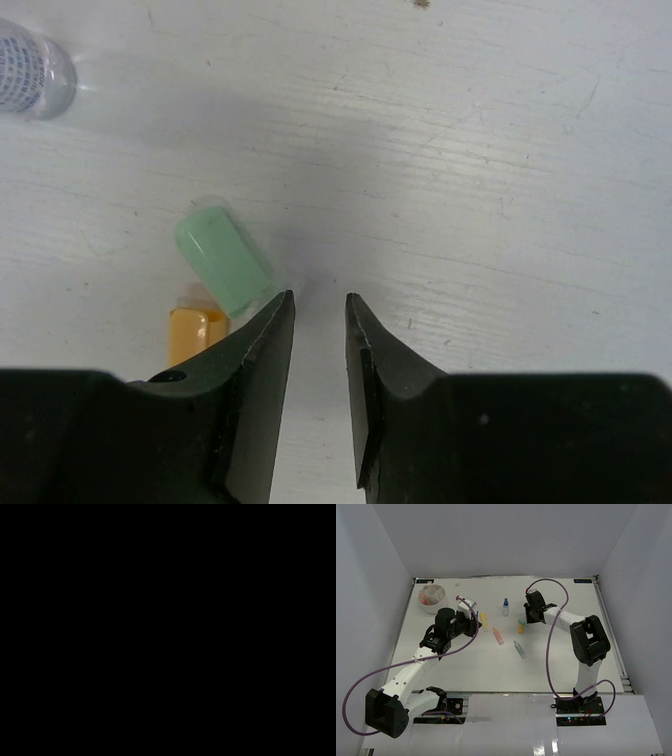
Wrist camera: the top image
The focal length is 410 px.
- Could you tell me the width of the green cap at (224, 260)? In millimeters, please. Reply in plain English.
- To grasp the green cap at (224, 260), the gripper must open about 24 mm.
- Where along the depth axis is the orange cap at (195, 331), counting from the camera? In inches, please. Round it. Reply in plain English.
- Relative to the camera, the orange cap at (195, 331) sits at a depth of 7 in.
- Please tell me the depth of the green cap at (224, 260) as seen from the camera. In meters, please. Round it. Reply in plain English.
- From the viewpoint of this photo, the green cap at (224, 260) is 0.16 m away.
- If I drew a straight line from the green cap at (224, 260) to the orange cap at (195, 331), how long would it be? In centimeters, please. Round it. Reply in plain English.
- Going straight from the green cap at (224, 260) to the orange cap at (195, 331) covers 3 cm.
